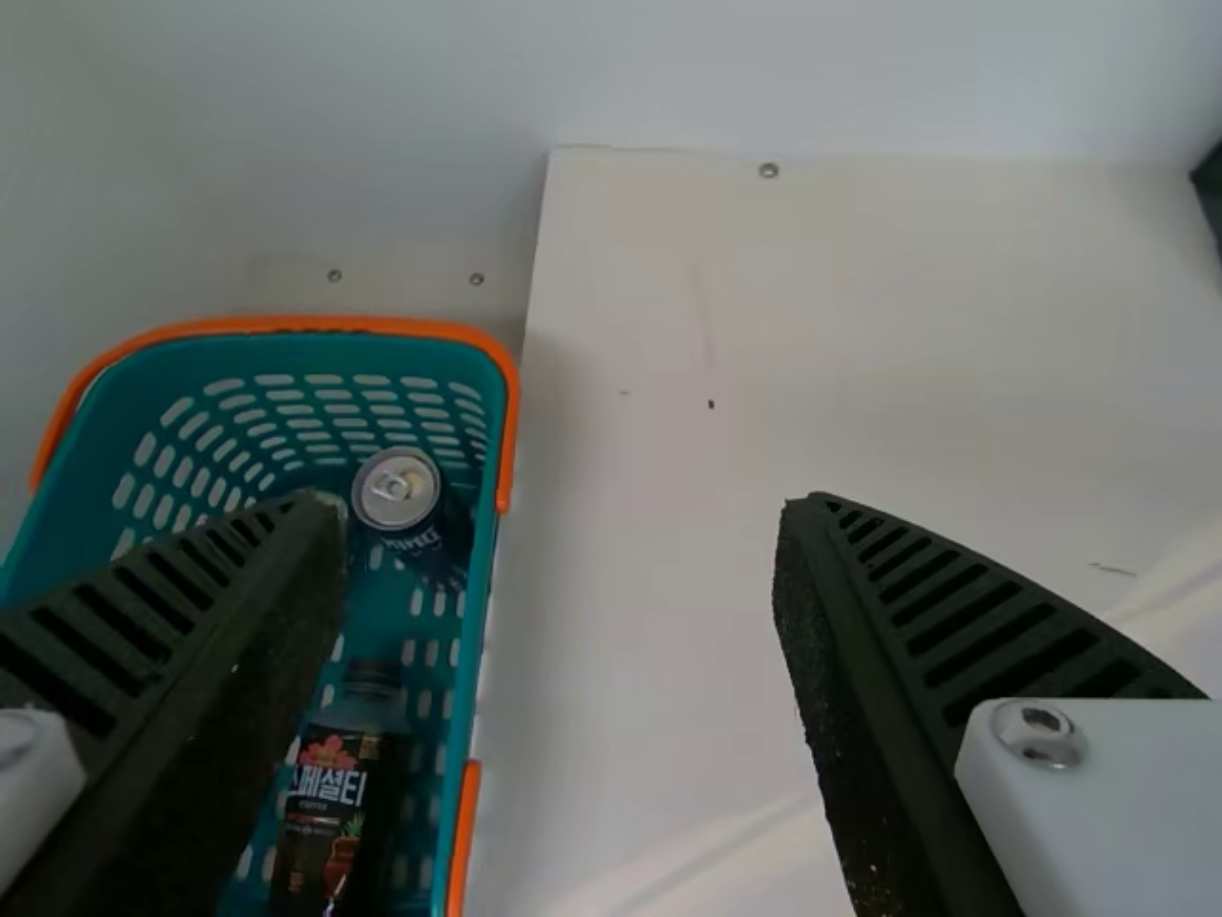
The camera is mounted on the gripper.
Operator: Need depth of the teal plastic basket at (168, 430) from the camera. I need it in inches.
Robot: 19.4 inches
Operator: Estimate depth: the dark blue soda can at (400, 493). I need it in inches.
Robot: 17.9 inches
